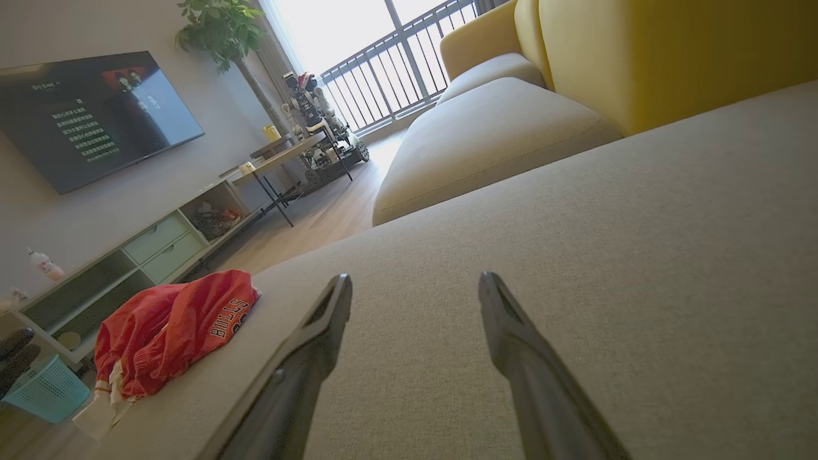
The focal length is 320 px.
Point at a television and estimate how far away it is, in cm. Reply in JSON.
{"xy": [96, 114], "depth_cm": 207.4}
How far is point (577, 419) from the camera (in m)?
0.060
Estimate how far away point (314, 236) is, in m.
1.975
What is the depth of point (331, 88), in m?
4.065
